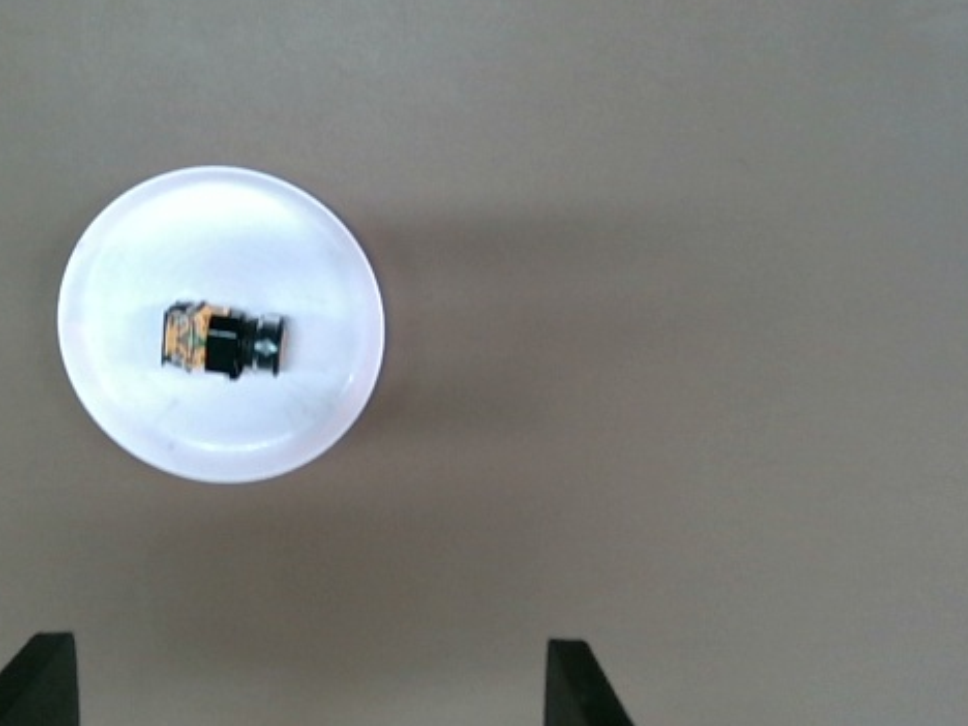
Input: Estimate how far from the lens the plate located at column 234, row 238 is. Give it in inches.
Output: 18.0 in.
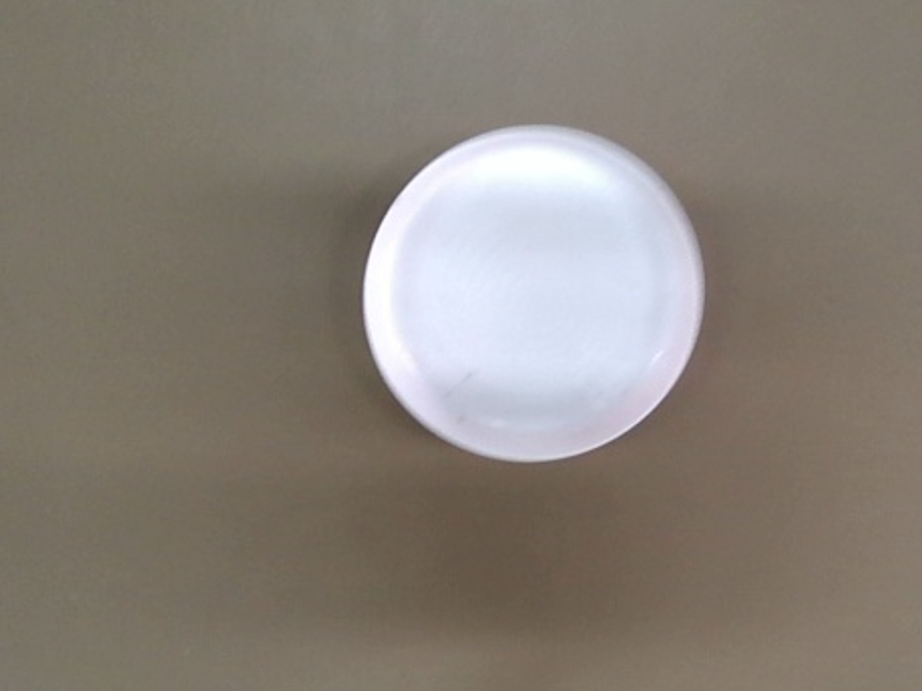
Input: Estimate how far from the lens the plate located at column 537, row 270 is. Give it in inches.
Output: 17.1 in.
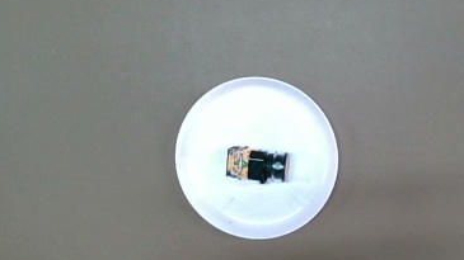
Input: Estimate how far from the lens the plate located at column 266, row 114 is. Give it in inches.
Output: 22.2 in.
